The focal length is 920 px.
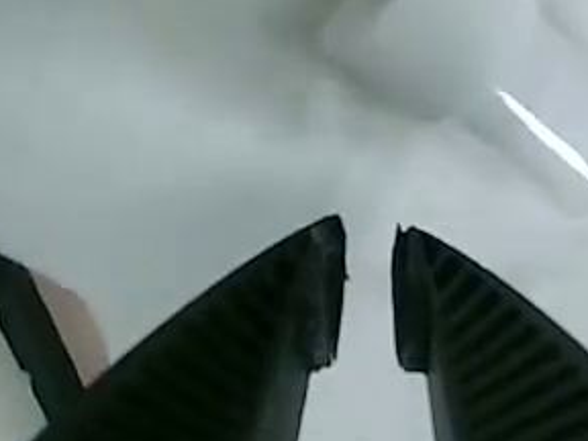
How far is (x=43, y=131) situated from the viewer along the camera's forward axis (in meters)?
0.150

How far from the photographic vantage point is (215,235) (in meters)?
0.156

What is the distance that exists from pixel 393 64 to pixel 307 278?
3.3 cm

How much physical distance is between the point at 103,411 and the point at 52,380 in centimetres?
7.9

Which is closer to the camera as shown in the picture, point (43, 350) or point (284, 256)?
point (284, 256)

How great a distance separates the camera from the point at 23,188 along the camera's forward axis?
15.7 centimetres

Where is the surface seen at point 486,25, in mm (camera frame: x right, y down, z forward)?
(27, -27, 126)

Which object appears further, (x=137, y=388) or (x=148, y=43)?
(x=148, y=43)

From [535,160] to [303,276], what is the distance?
41 mm

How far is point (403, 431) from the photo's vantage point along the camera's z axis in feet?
0.566

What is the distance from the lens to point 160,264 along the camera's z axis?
161 mm

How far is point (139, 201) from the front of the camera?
0.155 m

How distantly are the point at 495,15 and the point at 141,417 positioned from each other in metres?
0.070

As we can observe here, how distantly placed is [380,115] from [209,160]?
29 millimetres

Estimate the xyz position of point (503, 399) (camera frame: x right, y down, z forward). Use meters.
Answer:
(0.022, 0.019, 0.099)

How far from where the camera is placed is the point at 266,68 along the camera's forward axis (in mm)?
138

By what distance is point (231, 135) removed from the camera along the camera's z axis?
145mm

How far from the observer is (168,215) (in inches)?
6.11

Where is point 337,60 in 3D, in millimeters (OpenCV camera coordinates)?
(6, -24, 135)

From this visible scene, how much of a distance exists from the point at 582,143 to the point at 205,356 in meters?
0.065
